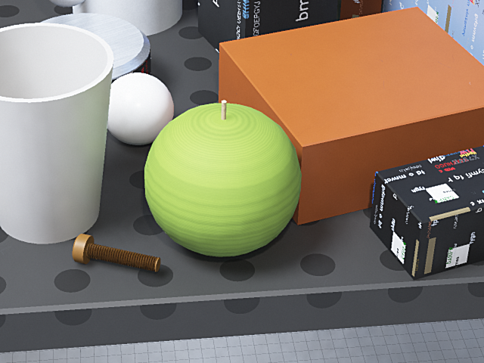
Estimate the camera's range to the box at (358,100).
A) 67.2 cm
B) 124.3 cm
A
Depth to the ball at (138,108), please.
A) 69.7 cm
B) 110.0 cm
A
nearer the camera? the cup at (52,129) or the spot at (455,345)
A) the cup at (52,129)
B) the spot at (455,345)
A
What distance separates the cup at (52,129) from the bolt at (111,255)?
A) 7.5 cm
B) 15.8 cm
A
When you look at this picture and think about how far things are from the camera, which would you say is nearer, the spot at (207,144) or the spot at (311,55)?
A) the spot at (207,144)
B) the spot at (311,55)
A
